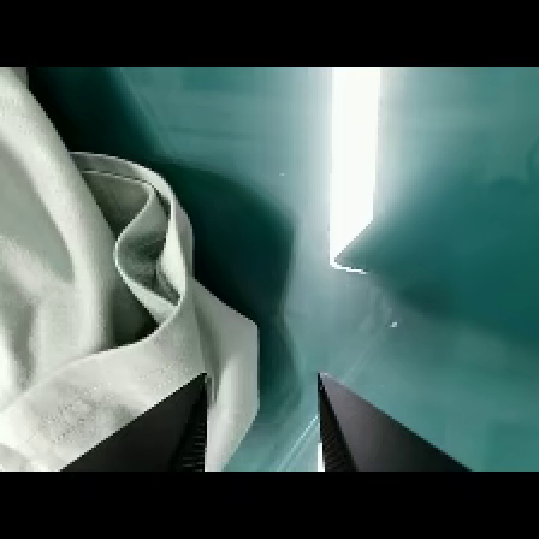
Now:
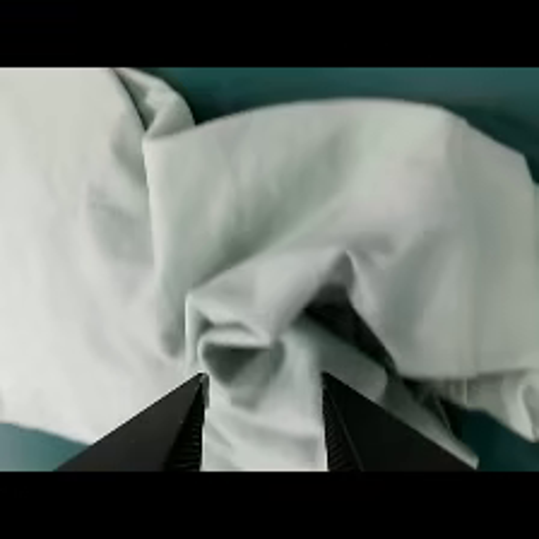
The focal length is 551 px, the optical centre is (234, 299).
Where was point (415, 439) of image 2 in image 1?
on the gripper
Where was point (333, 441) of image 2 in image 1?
on the gripper
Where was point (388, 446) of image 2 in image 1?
on the gripper
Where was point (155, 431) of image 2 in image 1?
on the gripper
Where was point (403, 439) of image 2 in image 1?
on the gripper
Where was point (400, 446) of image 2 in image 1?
on the gripper
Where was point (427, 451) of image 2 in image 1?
on the gripper
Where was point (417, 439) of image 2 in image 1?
on the gripper
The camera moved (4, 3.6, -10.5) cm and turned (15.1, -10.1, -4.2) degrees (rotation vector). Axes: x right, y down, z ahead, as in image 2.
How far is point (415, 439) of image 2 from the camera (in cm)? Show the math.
Match in image 1: it moves with the camera, so can't triangulate
Depth ≈ 11.7 cm
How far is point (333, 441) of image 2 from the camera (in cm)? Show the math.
Match in image 1: it moves with the camera, so can't triangulate
Depth ≈ 14.7 cm
